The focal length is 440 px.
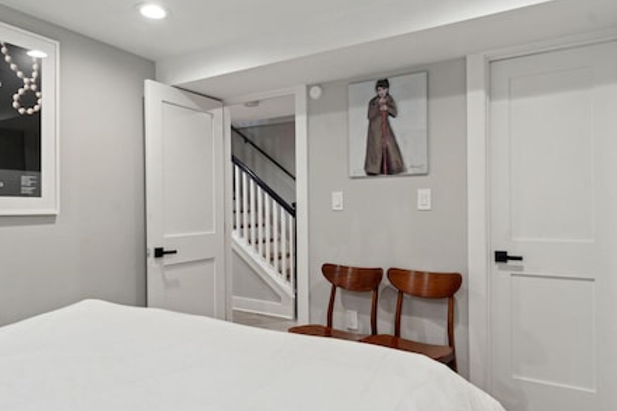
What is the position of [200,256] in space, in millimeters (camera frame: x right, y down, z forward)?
(-802, 383, 3242)

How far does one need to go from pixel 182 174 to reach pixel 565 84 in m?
2.43

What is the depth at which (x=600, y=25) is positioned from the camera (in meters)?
2.23

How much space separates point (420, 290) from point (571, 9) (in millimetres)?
1585

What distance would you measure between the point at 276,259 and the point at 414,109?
271 centimetres

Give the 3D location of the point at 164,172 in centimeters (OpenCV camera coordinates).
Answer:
(-98, -22, 300)

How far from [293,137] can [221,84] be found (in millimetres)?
3126

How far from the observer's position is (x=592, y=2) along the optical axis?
197cm

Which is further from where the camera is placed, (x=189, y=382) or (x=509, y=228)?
(x=509, y=228)

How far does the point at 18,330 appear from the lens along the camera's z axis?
157 centimetres

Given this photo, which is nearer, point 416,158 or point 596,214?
point 596,214

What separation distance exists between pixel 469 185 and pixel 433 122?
0.45 metres

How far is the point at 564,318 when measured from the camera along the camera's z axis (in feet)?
7.82

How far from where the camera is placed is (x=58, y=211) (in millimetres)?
2507

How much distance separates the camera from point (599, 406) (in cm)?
229

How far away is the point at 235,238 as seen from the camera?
516 centimetres

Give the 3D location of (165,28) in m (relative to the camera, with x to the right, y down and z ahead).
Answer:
(-0.85, -1.05, 2.67)

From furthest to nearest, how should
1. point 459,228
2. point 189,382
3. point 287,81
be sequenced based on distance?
point 287,81
point 459,228
point 189,382

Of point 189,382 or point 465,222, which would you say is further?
point 465,222

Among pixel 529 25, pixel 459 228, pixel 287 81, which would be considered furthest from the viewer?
pixel 287 81

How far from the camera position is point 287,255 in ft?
16.7

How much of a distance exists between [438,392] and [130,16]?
2456 mm

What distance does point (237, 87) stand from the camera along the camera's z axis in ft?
10.6
